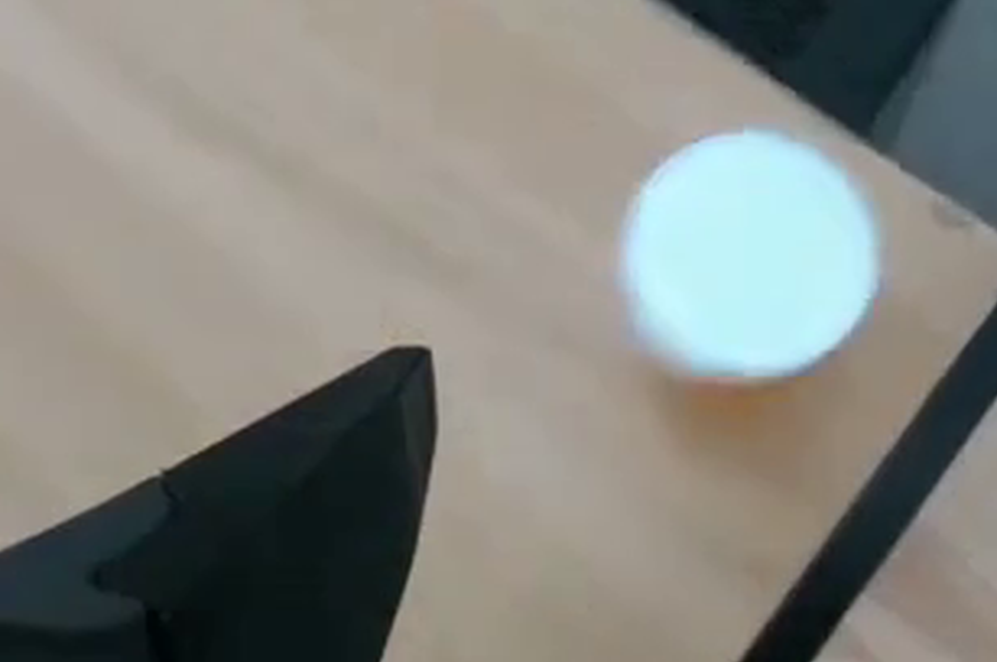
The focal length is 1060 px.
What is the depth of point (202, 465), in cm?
7.6
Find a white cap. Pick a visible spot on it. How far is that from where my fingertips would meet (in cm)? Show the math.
Where the fingertips would meet: at (755, 394), depth ≈ 10.9 cm
White cap: at (751, 228), depth ≈ 18.9 cm
Ahead = object depth - fingertip depth = 18.9 - 10.9 = 8.0 cm
Right of the fingertips ≈ 0.7 cm
Down from the fingertips ≈ -1.6 cm
Straight-line distance = sqrt(ahead^2 + right^2 + down^2) = sqrt(8.0^2 + 0.7^2 + (-1.6)^2) = 8.2 cm
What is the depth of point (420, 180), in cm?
26.2
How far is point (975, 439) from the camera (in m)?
0.382
